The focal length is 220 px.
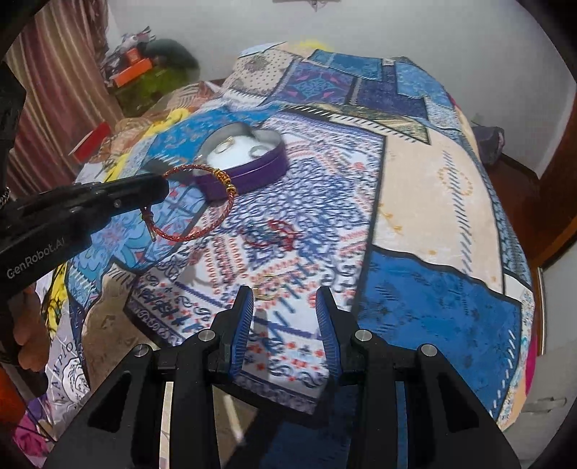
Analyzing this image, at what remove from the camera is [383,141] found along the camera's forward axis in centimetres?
26.1

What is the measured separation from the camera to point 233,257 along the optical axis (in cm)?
17.4

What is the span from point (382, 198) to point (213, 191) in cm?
16.9

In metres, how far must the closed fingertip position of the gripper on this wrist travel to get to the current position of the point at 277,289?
0.02

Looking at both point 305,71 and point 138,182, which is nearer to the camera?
point 138,182

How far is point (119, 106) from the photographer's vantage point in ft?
4.03

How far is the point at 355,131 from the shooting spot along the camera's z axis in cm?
27.1

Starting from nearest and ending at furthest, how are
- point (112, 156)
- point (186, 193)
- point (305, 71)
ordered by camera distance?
point (186, 193) < point (305, 71) < point (112, 156)

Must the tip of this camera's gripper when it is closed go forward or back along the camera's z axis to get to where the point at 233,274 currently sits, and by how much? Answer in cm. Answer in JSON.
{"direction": "forward", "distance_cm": 3.6}

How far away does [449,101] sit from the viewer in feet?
1.45

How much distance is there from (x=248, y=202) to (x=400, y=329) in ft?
0.54

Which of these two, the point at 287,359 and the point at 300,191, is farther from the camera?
the point at 300,191

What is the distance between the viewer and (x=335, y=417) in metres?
0.08

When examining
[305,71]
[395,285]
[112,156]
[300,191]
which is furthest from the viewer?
[112,156]

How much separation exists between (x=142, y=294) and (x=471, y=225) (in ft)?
1.07

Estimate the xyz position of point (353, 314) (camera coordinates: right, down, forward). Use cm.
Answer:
(4.6, 4.8, 13.0)

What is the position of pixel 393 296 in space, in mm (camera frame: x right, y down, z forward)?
(77, 40, 136)

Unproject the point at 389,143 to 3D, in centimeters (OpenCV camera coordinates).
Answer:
(14.7, -13.0, 25.9)

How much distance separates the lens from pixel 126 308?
0.15 meters

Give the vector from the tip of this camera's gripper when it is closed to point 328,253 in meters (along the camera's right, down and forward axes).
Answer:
(0.035, -0.025, 0.036)

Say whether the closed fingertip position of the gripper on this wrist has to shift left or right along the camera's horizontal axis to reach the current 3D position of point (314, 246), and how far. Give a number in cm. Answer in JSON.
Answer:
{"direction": "right", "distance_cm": 2.4}

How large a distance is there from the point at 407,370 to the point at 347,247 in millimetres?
114

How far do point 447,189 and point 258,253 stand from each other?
0.763ft

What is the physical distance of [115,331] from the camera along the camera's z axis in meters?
0.14

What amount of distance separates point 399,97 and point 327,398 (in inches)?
26.90

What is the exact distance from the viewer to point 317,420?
83mm

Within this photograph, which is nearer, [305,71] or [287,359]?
[287,359]
